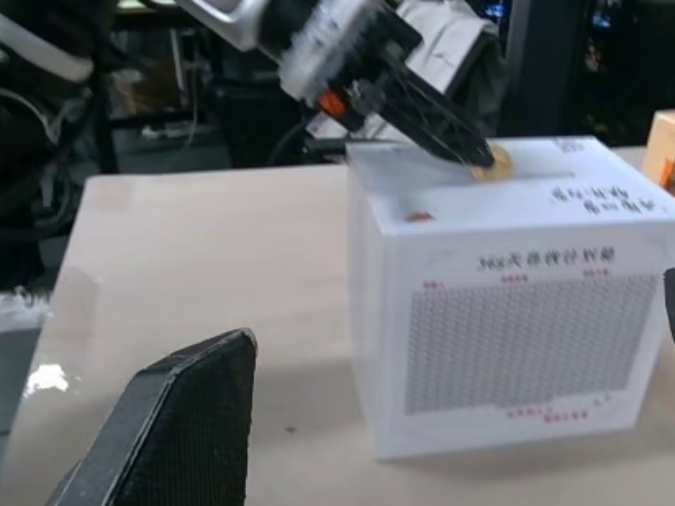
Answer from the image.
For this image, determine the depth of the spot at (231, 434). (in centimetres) Looks like 9.0 centimetres.
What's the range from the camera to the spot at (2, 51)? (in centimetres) Close to 30.9 centimetres.
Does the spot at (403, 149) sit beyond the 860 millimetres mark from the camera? No.
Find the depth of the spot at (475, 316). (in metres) Somewhere near 0.322 metres.
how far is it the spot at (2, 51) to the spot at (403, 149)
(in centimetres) roughly 20.5 centimetres
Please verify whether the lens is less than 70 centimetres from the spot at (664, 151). Yes.
